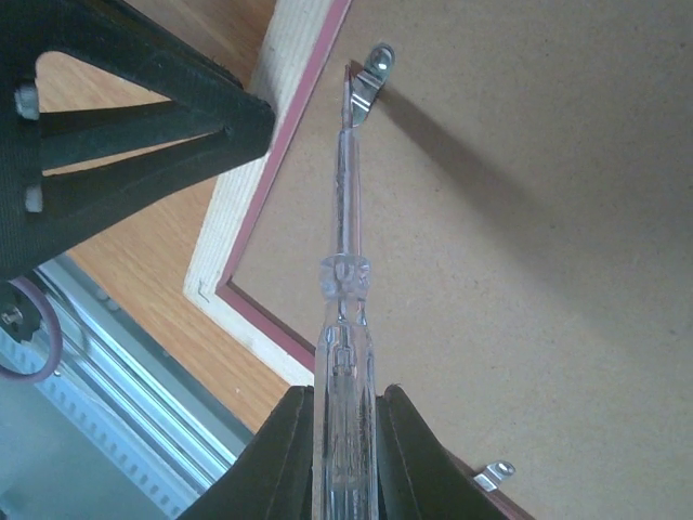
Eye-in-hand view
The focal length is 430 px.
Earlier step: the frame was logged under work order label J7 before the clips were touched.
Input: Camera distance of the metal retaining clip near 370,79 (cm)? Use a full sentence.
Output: The camera sees the metal retaining clip near 370,79 at a depth of 12.0cm.
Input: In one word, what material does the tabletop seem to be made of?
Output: Wood
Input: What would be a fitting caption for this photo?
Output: A robot gripper holds a clear-handled screwdriver against a metal clip on the back of a frame.
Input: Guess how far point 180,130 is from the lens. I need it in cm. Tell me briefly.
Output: The camera depth at point 180,130 is 13.6cm.
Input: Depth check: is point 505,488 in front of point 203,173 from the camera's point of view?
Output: No
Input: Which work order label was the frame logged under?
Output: Label J7
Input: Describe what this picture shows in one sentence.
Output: Black gripper fingers hold a transparent screwdriver over a brown backing board with small metal clips, set in a frame on a wooden surface.
